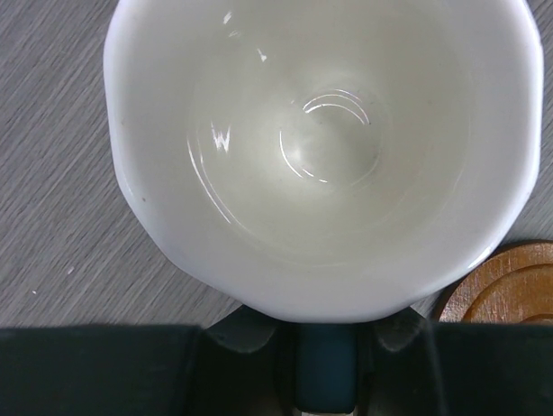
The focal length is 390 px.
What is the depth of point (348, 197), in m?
0.10
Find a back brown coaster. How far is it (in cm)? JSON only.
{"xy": [548, 283], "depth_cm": 18.4}
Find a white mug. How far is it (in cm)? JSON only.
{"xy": [323, 122], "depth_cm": 11.2}
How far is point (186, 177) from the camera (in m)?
0.09
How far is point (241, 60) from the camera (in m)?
0.09
